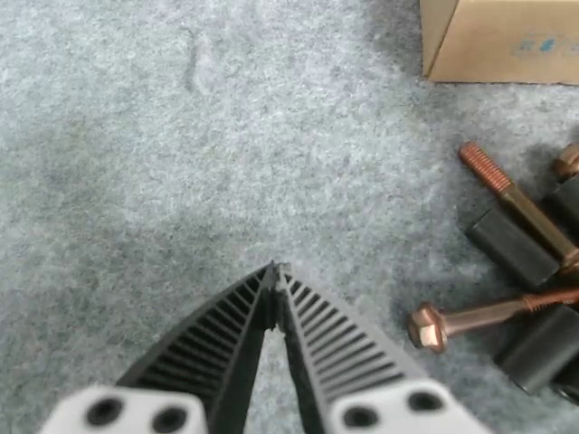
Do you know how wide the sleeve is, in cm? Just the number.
1.6

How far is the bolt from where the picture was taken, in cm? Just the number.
16.2

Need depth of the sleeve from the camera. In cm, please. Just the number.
16.7

